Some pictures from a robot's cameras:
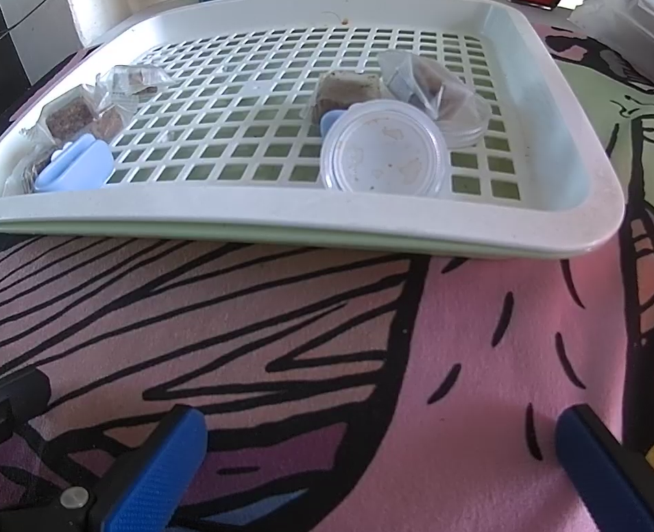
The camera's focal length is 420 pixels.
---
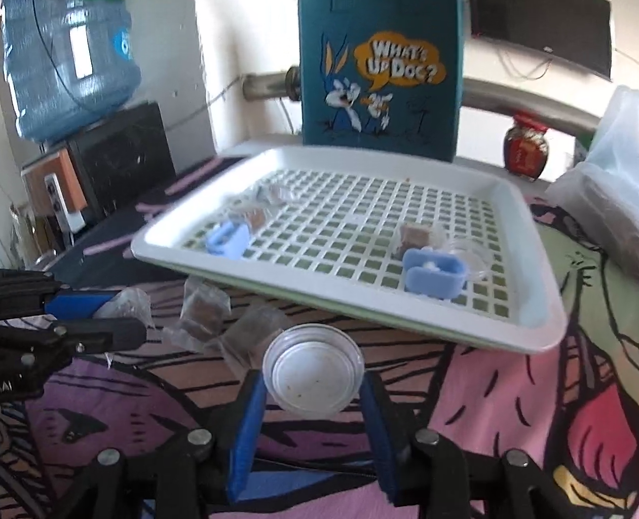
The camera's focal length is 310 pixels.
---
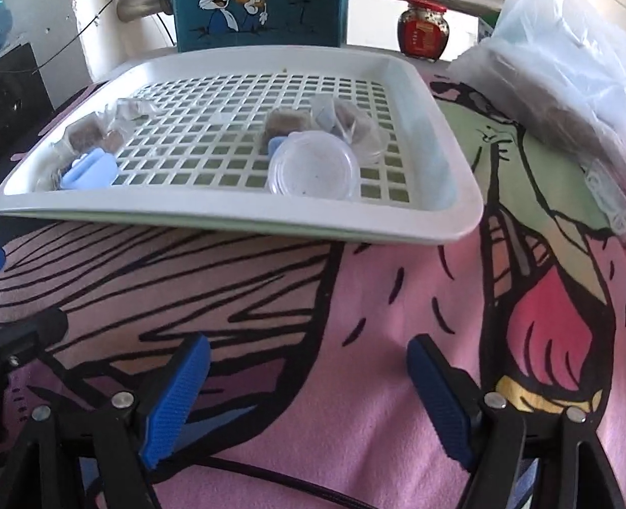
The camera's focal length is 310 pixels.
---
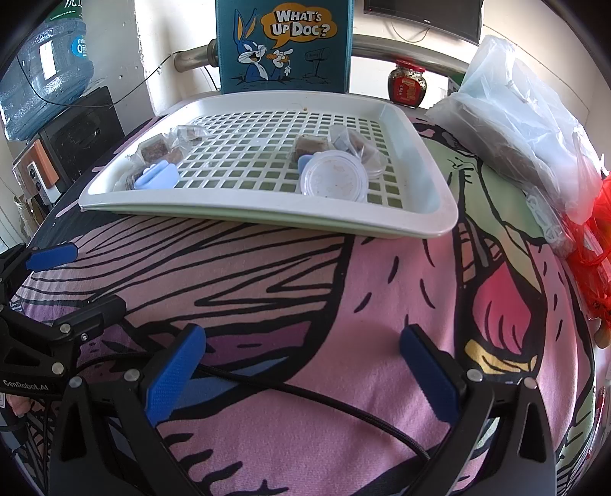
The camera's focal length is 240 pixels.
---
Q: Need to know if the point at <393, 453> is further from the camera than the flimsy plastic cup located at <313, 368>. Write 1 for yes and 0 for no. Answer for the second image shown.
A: 0
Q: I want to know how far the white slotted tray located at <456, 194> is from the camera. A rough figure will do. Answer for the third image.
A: 13cm
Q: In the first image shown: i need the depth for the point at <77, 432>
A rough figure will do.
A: 12cm
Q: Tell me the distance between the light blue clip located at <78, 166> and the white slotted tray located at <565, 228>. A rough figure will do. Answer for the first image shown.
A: 20cm
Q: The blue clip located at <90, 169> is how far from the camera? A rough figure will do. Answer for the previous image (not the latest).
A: 16cm
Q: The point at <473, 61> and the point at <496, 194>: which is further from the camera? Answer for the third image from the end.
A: the point at <473, 61>
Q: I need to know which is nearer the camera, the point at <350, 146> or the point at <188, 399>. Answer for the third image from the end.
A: the point at <188, 399>
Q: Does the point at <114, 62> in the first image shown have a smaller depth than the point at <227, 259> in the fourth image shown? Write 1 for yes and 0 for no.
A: 0
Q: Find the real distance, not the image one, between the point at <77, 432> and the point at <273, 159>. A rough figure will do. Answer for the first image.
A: 13cm
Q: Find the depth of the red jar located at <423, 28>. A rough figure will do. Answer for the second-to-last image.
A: 35cm
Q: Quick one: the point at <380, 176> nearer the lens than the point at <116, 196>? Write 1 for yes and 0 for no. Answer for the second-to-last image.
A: 0
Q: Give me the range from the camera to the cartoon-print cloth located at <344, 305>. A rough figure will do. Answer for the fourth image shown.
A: 12cm
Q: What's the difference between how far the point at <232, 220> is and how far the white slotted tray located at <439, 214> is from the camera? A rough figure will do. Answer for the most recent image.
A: 4cm
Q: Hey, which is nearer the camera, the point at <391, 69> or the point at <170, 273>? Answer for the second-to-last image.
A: the point at <170, 273>
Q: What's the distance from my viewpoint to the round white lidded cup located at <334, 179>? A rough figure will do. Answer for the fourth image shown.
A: 14cm
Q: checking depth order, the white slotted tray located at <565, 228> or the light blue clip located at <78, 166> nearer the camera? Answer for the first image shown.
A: the white slotted tray
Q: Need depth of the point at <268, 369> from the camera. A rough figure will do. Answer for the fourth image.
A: 10cm
